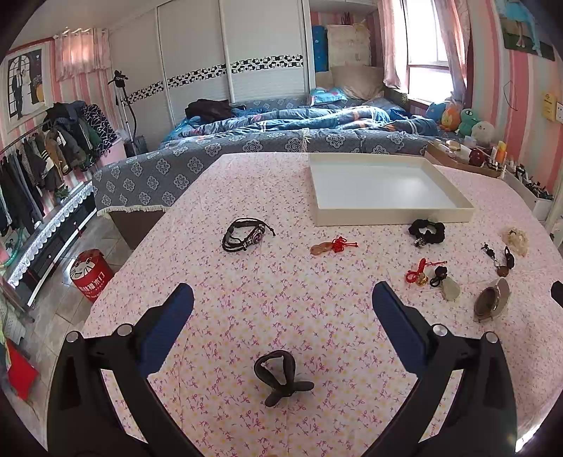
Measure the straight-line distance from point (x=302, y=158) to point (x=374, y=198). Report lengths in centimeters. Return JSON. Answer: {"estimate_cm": 25.0}
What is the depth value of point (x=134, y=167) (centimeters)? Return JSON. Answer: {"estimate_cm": 90.8}
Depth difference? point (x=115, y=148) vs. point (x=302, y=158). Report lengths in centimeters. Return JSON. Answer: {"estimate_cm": 157.3}
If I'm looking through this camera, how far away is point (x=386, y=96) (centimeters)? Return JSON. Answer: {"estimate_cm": 194.2}
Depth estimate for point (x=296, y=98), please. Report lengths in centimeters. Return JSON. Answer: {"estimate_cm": 229.0}
